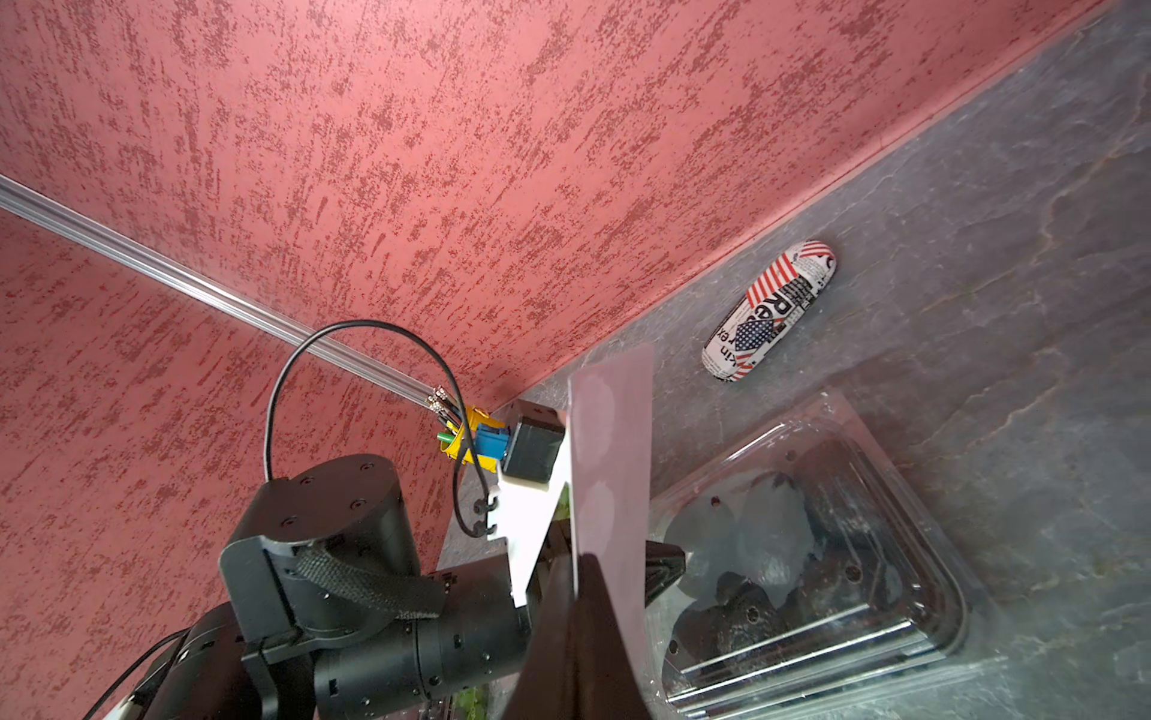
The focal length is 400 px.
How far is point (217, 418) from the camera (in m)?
0.741
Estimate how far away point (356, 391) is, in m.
0.911
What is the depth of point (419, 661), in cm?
20.0
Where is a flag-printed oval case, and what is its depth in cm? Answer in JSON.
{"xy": [781, 293], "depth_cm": 40.0}
